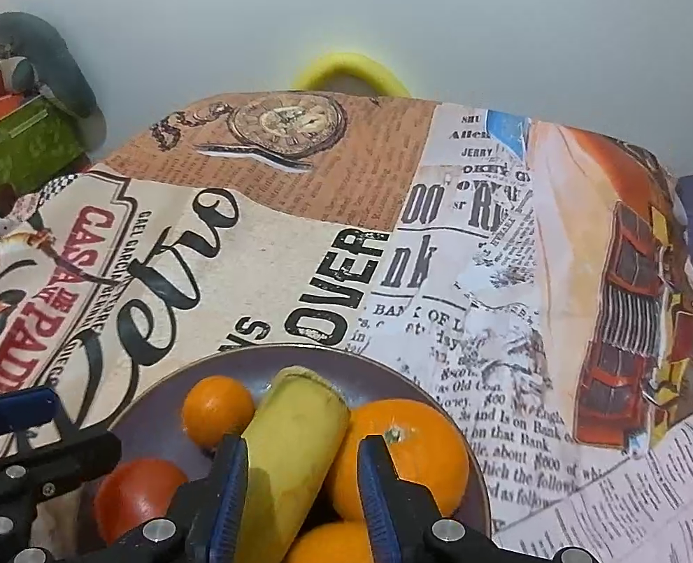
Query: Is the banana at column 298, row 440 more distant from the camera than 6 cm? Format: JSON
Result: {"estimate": true}
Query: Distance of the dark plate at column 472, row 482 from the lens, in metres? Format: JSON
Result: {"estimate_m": 0.179}
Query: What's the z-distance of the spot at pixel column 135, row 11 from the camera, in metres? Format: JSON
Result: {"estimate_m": 1.051}
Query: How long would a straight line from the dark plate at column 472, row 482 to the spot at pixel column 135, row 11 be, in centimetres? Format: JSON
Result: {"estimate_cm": 147.1}
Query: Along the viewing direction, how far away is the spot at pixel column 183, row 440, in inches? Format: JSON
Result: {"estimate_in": 8.0}
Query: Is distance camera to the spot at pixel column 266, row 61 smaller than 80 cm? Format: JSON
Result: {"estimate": false}
